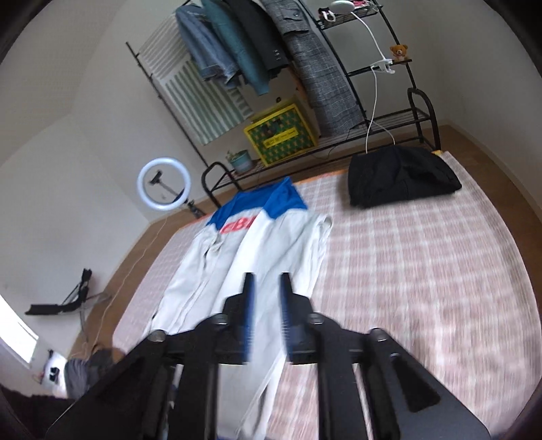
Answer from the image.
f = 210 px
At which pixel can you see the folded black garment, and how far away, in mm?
(403, 176), 327 mm

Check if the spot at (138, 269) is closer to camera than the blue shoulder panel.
No.

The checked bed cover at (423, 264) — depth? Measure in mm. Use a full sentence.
Looking through the camera, the checked bed cover at (423, 264) is about 232 mm away.

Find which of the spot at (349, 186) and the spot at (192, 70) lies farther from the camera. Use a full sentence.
Of the spot at (349, 186) and the spot at (192, 70), the one farther from the camera is the spot at (192, 70).

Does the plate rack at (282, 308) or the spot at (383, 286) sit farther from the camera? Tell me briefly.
The camera can't see the plate rack from here.

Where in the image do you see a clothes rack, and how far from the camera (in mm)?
(335, 52), 664 mm

